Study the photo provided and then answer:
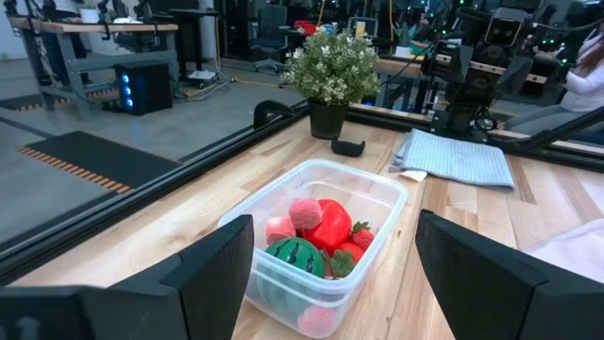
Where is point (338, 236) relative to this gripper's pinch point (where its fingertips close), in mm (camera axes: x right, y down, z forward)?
(21, 41, 180)

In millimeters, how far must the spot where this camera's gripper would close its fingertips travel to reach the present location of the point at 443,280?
39

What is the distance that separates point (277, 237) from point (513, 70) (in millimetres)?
457

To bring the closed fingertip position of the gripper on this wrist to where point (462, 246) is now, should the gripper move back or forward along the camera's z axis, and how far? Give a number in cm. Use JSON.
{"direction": "back", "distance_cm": 3.2}

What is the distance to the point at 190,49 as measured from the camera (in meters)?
4.175

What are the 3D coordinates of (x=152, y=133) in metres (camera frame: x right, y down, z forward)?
(-1.422, -0.364, 2.828)

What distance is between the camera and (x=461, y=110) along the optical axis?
0.668m

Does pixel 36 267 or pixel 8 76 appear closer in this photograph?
pixel 36 267

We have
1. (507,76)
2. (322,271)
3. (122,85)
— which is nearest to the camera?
(322,271)

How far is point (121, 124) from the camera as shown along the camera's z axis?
2983mm

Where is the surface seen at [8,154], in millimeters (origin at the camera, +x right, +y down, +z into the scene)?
(-2225, -137, 2264)

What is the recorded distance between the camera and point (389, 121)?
0.750 metres

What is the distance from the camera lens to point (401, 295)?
0.298 metres

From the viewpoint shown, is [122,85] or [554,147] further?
[122,85]

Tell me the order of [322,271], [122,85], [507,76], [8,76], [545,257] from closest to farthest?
1. [322,271]
2. [545,257]
3. [507,76]
4. [122,85]
5. [8,76]

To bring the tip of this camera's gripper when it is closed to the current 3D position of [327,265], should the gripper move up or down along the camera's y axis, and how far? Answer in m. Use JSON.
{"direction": "down", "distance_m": 0.063}

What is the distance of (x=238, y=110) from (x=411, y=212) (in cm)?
345.7

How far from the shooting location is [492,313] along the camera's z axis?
68 mm

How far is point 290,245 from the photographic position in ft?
0.851

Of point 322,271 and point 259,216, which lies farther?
point 259,216

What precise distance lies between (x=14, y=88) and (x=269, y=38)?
3.509m

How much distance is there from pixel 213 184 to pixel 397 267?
282mm

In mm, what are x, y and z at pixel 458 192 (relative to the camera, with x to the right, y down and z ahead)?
(248, 31, 493)

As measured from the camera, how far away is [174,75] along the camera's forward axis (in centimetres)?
358.0

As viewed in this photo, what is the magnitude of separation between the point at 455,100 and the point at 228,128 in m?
2.659

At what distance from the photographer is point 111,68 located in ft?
9.887

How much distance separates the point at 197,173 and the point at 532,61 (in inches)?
21.46
